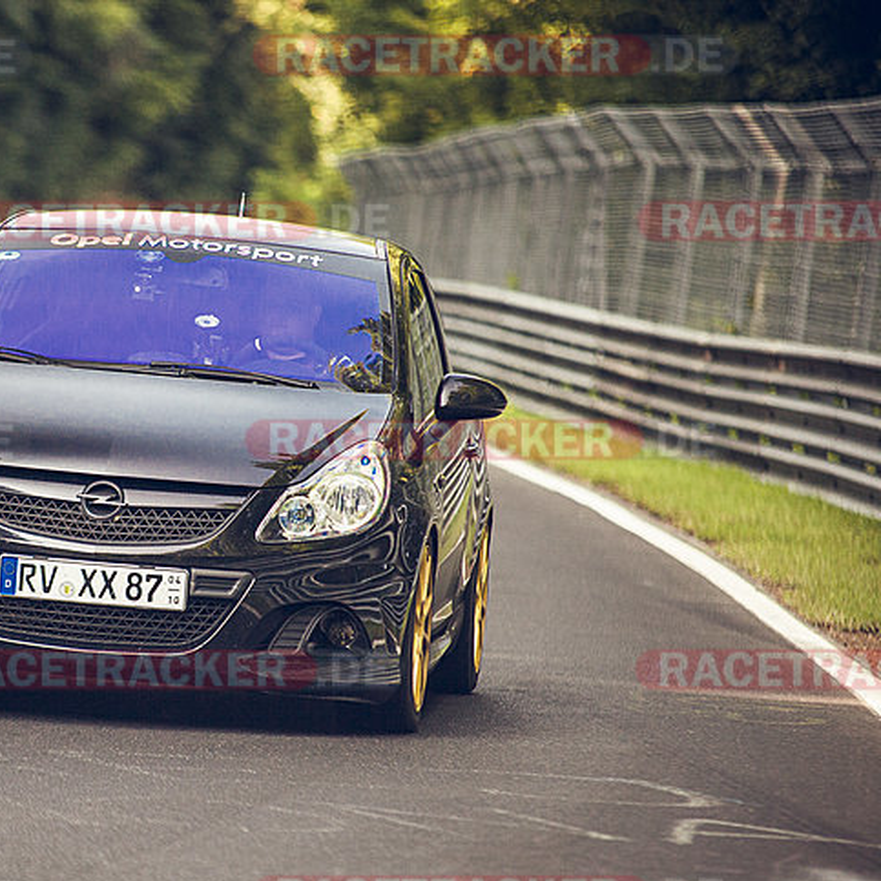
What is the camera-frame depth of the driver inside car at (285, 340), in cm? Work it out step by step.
Edges: (223, 332), (333, 333)
Actual span across the view ≈ 37.5 cm
Span in the image = √((333 - 223)² + (333 - 332)²) = 110 px
Focal length ≈ 4850 px
Depth = focal length × actual span / span in the image = 4850 × 37.5 / 110 = 1653.4 cm
